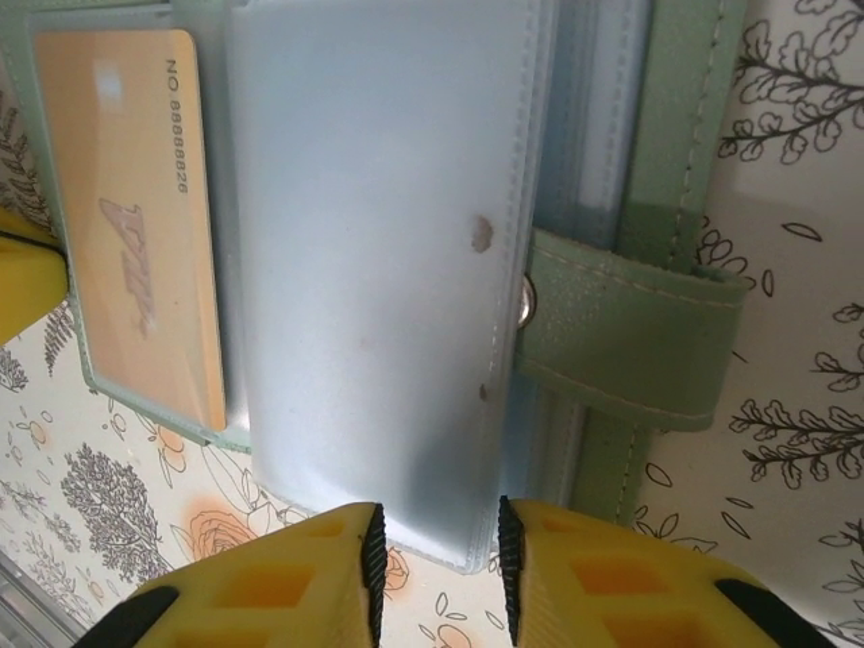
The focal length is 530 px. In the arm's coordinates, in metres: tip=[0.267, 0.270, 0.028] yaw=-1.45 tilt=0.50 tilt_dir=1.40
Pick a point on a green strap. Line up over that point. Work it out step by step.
Green strap: at (643, 351)
Going straight down, the gripper lands at: (453, 510)
Offset right in the image ≈ 0.030 m
Offset up in the image ≈ 0.036 m
Image right, in the arm's axes = (cos(yaw), sin(yaw)) = (cos(-1.45), sin(-1.45)) = (0.121, -0.993)
Image up, in the arm's axes = (-sin(yaw), cos(yaw)) = (0.993, 0.121)
Move = offset right * image right + offset up * image up = 0.030 * (0.121, -0.993) + 0.036 * (0.993, 0.121) = (0.039, -0.025) m
New position = tip + move = (0.267, 0.270) + (0.039, -0.025) = (0.306, 0.245) m
Distance to move = sqrt(0.039^2 + (-0.025)^2) = 0.046 m
Lined up already (within 0.02 m)? 0.046 >= 0.02, so no
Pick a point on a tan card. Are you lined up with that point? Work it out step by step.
Tan card: at (118, 88)
Going straight down, the gripper lands at: (453, 510)
Offset right in the image ≈ -0.078 m
Offset up in the image ≈ 0.078 m
Image right, in the arm's axes = (cos(yaw), sin(yaw)) = (cos(-1.45), sin(-1.45)) = (0.121, -0.993)
Image up, in the arm's axes = (-sin(yaw), cos(yaw)) = (0.993, 0.121)
Move = offset right * image right + offset up * image up = -0.078 * (0.121, -0.993) + 0.078 * (0.993, 0.121) = (0.068, 0.087) m
New position = tip + move = (0.267, 0.270) + (0.068, 0.087) = (0.335, 0.357) m
Distance to move = sqrt(0.068^2 + 0.087^2) = 0.110 m
Lined up (within 0.02 m)? 0.110 >= 0.02, so no
